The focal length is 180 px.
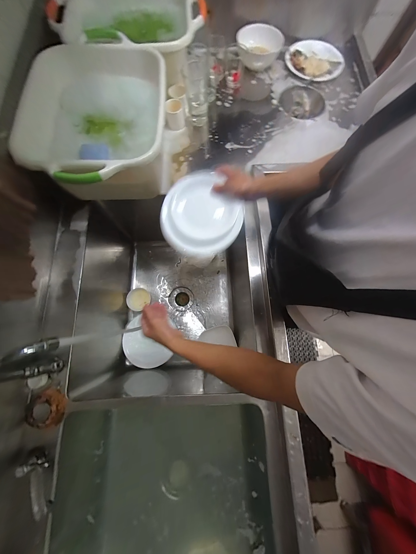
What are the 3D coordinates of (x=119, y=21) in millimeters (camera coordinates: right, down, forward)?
(-324, -943, 680)

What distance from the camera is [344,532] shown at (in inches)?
40.66

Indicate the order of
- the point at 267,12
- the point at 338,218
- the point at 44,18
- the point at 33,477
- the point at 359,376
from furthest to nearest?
the point at 267,12 > the point at 44,18 > the point at 33,477 > the point at 338,218 > the point at 359,376

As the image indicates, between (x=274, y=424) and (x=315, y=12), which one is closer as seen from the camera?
(x=274, y=424)

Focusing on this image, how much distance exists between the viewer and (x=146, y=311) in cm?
48.3

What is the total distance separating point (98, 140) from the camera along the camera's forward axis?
0.559m

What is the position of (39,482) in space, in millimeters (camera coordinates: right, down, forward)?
(-370, 452, 405)

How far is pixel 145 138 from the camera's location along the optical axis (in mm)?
562

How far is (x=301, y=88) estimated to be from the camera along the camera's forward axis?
2.460ft

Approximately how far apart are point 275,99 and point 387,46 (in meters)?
0.658

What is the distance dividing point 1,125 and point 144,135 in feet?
1.062

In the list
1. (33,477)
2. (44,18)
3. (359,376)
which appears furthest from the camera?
(44,18)

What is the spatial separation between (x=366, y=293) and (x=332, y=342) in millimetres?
82

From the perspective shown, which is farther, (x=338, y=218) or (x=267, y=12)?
(x=267, y=12)

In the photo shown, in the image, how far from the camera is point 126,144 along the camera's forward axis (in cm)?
54.8

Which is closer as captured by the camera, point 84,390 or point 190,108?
point 84,390

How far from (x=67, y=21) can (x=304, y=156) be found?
0.960 m

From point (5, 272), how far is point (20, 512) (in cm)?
56.1

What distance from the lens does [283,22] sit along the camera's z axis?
70.6 cm

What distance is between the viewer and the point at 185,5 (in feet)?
2.038

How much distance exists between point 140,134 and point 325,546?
217.6 cm

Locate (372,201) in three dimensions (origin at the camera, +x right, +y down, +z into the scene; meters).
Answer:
(0.165, -0.076, 0.185)

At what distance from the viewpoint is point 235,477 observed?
43.7 cm
